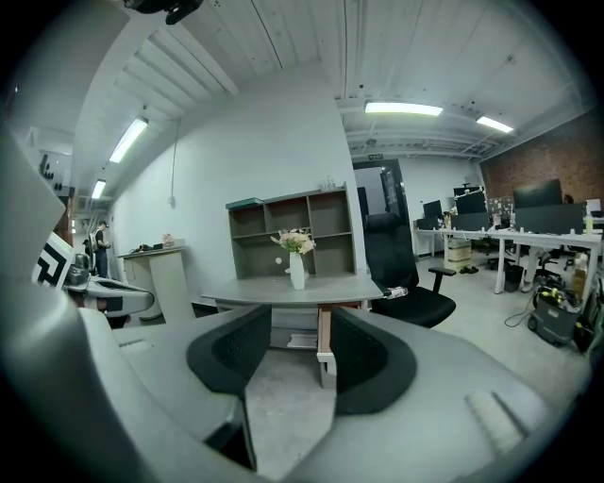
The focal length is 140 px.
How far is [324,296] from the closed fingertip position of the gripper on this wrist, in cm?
58.8

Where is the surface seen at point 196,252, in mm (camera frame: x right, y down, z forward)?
(-1065, 156, 1292)

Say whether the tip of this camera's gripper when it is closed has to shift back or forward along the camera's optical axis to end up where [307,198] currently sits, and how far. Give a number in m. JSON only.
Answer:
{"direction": "forward", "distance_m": 0.794}

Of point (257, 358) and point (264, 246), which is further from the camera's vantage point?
point (264, 246)

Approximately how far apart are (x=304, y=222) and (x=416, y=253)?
3581 millimetres

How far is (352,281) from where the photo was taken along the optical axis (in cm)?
76.0

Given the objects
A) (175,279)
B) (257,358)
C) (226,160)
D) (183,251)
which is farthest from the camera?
(183,251)

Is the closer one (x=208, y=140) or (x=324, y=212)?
(x=324, y=212)

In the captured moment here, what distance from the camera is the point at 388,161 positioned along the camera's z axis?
10.059 feet

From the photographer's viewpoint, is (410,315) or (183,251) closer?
(410,315)

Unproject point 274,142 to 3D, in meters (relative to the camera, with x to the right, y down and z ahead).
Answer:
(-0.212, -0.780, 1.048)

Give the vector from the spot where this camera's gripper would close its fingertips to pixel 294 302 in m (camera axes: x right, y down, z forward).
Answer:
(-0.016, 0.246, 0.516)

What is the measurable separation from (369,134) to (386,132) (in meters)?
0.356

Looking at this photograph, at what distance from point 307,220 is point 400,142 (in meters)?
3.410

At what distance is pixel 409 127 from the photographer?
191.3 cm

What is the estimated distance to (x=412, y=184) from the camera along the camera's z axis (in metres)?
2.908

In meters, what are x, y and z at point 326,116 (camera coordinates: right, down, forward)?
(0.213, -0.983, 0.951)

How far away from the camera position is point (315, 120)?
3.177 ft

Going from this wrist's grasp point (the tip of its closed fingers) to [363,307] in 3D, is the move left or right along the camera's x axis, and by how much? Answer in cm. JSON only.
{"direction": "right", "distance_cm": 31.0}

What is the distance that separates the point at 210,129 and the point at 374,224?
6.434ft

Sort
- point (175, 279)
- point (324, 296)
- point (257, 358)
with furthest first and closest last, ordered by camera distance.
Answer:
point (175, 279), point (324, 296), point (257, 358)

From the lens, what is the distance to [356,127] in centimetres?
209.8

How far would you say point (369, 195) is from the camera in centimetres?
359.7

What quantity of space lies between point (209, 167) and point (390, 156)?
3773 mm

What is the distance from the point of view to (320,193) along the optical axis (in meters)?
0.891

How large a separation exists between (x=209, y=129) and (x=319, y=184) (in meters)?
1.410

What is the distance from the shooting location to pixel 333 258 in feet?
3.313
